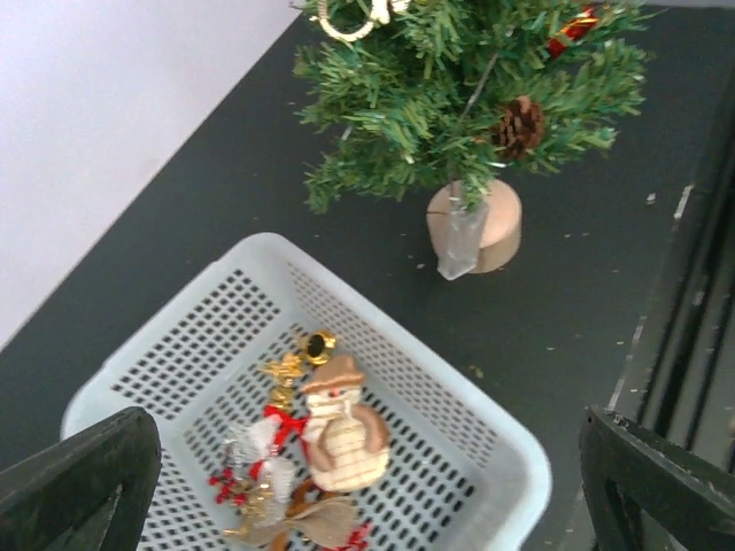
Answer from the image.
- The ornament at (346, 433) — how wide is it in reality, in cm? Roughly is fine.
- I'd say 7 centimetres.
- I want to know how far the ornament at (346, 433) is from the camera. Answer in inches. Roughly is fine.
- That's 16 inches.
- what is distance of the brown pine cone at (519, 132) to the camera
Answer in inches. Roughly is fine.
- Close to 11 inches.
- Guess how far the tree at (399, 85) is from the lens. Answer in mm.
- Close to 261 millimetres.
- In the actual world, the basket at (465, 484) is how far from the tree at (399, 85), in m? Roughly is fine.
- 0.32 metres or so.
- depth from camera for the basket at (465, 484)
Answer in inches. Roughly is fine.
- Around 15 inches.
